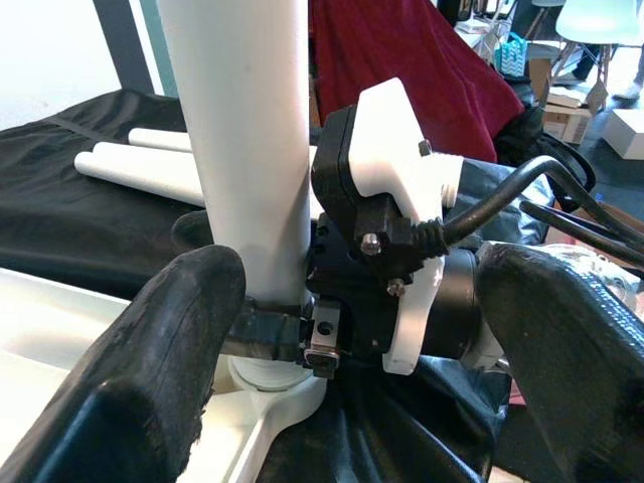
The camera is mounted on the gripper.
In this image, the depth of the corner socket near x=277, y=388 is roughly 21.2 centimeters.
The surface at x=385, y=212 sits 12.1 centimeters from the camera.
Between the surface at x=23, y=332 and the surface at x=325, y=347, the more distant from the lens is the surface at x=23, y=332.
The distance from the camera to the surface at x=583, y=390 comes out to 6.4 centimeters.
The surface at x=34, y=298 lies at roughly 24.9 centimeters from the camera.
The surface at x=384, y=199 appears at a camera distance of 12.3 centimeters.
